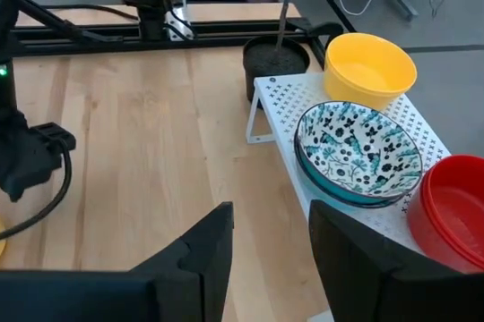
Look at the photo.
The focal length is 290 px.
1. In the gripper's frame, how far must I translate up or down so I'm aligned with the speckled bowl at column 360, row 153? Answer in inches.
Move the gripper 1.9 in down.
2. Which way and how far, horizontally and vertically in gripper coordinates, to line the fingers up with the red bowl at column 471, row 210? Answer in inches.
Move the gripper 9.5 in right and 4.0 in down.
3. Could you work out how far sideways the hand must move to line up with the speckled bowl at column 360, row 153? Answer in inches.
It's 4.9 in right.
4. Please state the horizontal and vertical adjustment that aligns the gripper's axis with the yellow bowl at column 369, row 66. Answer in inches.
You'd move 7.1 in right and 1.6 in up.
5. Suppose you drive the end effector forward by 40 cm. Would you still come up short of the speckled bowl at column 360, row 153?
no
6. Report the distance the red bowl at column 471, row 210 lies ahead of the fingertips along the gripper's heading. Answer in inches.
7.0 in in the pointing direction.
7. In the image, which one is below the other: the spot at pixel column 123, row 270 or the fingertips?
In the image, the spot at pixel column 123, row 270 is below the fingertips.
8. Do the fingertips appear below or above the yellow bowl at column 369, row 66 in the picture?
The fingertips appear below the yellow bowl at column 369, row 66 in the picture.
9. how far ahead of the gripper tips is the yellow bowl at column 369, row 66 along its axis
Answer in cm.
That'd be 35.5 cm.
